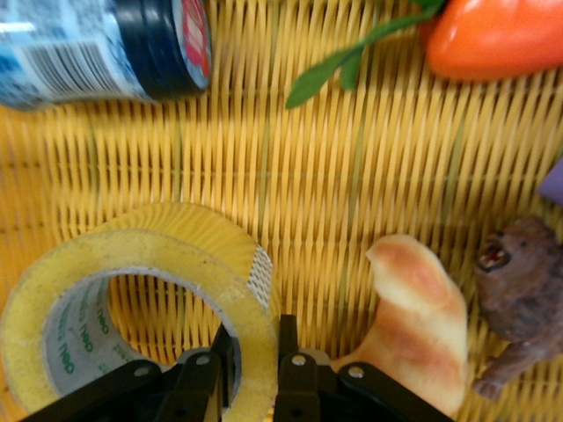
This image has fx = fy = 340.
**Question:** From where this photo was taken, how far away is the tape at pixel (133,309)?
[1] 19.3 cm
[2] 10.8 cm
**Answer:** 1

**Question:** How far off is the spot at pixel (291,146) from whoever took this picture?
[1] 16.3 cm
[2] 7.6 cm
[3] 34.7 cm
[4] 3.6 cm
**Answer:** 1

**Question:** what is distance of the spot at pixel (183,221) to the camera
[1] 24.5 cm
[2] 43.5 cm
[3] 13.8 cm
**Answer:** 3

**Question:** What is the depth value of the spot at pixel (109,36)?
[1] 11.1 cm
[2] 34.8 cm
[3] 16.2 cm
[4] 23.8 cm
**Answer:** 1

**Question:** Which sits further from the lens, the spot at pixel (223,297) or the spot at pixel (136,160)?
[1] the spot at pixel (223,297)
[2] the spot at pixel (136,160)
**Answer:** 2

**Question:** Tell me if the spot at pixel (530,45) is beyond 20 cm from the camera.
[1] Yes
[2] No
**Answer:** 2

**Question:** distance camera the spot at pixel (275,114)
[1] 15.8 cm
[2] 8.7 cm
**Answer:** 1

